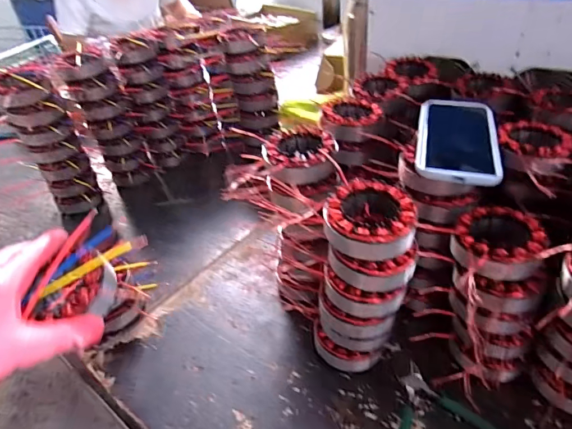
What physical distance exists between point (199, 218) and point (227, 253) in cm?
12.4

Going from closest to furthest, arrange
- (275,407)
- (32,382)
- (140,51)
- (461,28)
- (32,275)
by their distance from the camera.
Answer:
1. (32,275)
2. (275,407)
3. (461,28)
4. (140,51)
5. (32,382)

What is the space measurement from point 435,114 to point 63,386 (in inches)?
45.73

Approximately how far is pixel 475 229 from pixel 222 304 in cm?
35.5

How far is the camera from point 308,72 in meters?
1.302

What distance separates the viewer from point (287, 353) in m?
0.535

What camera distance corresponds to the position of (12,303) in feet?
1.057

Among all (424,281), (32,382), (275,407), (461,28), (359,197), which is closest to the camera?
(359,197)

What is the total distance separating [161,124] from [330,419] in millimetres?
642

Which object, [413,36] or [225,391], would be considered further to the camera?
[413,36]

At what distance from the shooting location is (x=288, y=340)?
0.549 metres

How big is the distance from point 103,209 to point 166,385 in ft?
1.478

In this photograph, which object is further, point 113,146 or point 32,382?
point 32,382

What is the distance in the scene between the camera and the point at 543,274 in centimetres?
41.3

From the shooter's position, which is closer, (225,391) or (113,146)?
(225,391)

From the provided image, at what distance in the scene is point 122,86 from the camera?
0.768 m

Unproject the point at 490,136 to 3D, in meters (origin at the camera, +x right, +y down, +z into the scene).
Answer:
(0.233, -0.089, 0.470)

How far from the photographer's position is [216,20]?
0.842 metres

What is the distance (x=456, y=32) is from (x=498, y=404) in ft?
1.768

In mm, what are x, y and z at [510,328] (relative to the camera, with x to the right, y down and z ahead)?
(245, 124, 451)

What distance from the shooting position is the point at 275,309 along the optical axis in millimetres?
591

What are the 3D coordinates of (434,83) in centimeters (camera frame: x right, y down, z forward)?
(22.8, -20.0, 63.3)

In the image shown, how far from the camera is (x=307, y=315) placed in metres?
0.541
